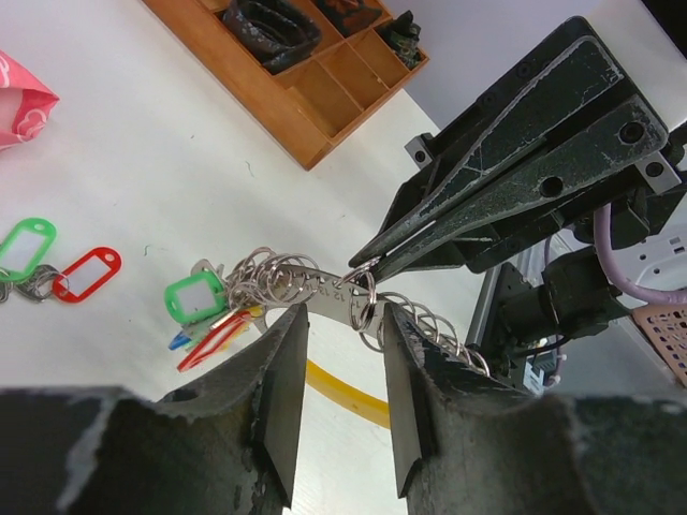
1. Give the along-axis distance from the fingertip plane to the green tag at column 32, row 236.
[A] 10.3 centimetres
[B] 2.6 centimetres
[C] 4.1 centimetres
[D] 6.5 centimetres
[A] 10.3 centimetres
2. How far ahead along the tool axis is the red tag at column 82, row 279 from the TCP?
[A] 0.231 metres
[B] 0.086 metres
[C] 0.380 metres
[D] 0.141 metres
[B] 0.086 metres
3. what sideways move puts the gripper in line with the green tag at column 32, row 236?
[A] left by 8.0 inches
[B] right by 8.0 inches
[A] left by 8.0 inches
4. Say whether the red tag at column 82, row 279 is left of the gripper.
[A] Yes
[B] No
[A] Yes
